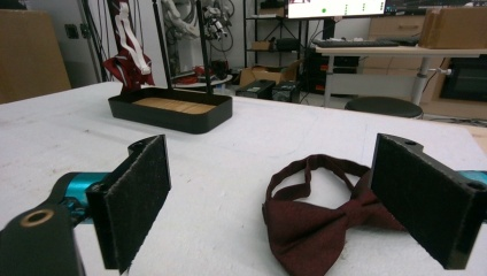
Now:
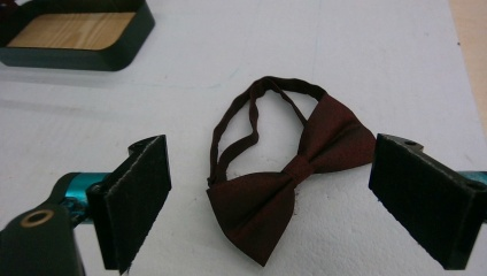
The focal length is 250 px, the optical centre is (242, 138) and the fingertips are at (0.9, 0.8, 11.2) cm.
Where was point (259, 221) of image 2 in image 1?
[309, 245]
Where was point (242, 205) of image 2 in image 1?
[295, 224]
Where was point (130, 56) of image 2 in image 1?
[208, 128]
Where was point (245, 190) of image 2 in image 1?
[300, 211]
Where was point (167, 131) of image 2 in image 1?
[227, 176]
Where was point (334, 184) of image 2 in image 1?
[385, 243]
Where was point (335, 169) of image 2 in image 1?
[386, 225]
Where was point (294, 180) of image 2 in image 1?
[347, 216]
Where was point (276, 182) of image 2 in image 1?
[330, 212]
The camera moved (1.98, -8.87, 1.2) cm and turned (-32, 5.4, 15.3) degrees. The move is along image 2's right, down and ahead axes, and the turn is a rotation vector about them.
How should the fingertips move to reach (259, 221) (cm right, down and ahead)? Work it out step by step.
Same point in image 1: (309, 245)
Lens distortion: small
With the camera's turn undone = (309, 245) rotated by (32, -5.4, -15.3) degrees = (287, 83)
Parallax in y = 83 - 221 = -138 px
Pixels from centre = 83 - 138 = -55 px
Depth = (focal length × move down - pixels from centre × move ahead) / parallax = (250 × (-8.87) - (-55) × 1.2) / (-138) = (-2217.5 - (-66)) / (-138) = -2151.5 / (-138) = 15.6 cm
Right of the camera = (x - centre x) × depth / focal length = (259 - 242) × 15.6 / 250 = 1.1 cm
Down from the camera = (y - centre y) × depth / focal length = (221 - 138) × 15.6 / 250 = 5.2 cm
From the fingertips = (right, down, depth) - fingertips = (1.1, 5.2, 15.6) - (0.9, 0.8, 11.2) = (0.2, 4.4, 4.4) cm
If I closed now, would that point be between the fingertips? no
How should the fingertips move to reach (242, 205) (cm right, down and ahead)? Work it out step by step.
Same point in image 1: (295, 224)
Lens distortion: small
With the camera's turn undone = (295, 224) rotated by (32, -5.4, -15.3) degrees = (271, 68)
Parallax in y = 68 - 205 = -137 px
Pixels from centre = 68 - 138 = -70 px
Depth = (focal length × move down - pixels from centre × move ahead) / parallax = (250 × (-8.87) - (-70) × 1.2) / (-137) = (-2217.5 - (-84)) / (-137) = -2133.5 / (-137) = 15.6 cm
Right of the camera = (x - centre x) × depth / focal length = (242 - 242) × 15.6 / 250 = 0.0 cm
Down from the camera = (y - centre y) × depth / focal length = (205 - 138) × 15.6 / 250 = 4.2 cm
From the fingertips = (right, down, depth) - fingertips = (0.0, 4.2, 15.6) - (0.9, 0.8, 11.2) = (-0.9, 3.4, 4.4) cm
If I closed now, would that point be between the fingertips? no
